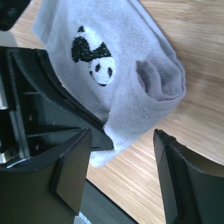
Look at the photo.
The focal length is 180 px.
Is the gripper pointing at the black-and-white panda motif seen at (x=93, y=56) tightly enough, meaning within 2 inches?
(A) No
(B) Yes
B
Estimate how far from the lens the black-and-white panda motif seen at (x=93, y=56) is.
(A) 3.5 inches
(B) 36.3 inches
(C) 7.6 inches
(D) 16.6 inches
C
